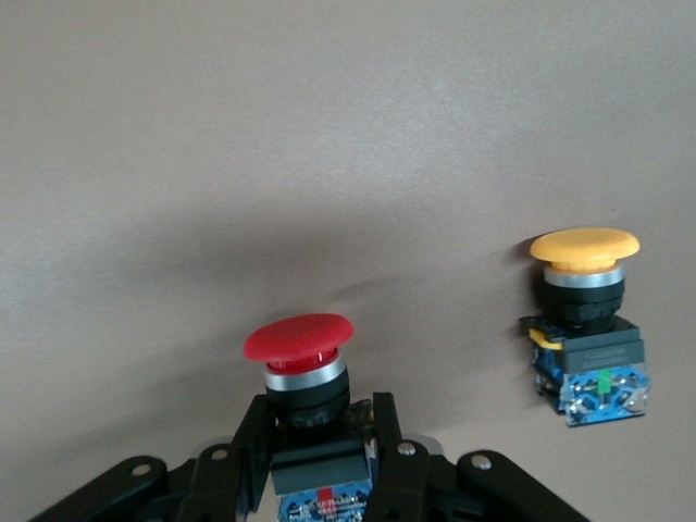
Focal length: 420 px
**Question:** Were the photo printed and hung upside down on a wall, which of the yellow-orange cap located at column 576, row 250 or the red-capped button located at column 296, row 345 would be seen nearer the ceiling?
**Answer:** the red-capped button

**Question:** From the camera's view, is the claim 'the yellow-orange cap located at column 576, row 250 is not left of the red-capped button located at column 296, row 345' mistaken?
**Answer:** no

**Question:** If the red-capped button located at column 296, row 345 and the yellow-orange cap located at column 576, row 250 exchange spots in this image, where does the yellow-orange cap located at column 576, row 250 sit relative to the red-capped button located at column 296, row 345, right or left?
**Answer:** left

